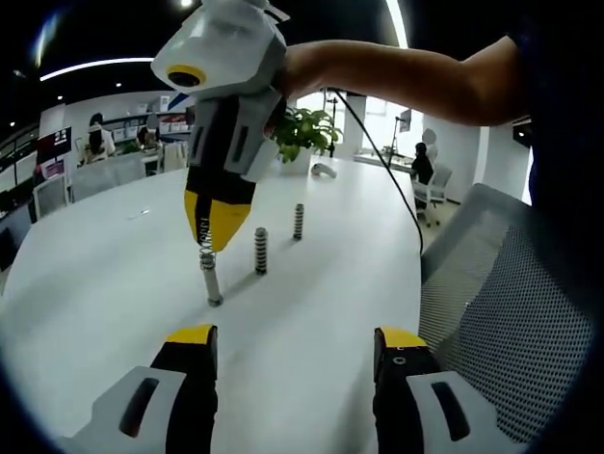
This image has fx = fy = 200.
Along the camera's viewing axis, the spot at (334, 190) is 672 mm out.
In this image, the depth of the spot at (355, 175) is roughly 1015 mm.
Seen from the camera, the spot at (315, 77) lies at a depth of 136 mm.
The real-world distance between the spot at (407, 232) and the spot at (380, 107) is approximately 5132 mm.
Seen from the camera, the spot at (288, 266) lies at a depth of 263 mm.
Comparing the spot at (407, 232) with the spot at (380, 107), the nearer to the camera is the spot at (407, 232).
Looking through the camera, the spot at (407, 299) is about 214 mm away.
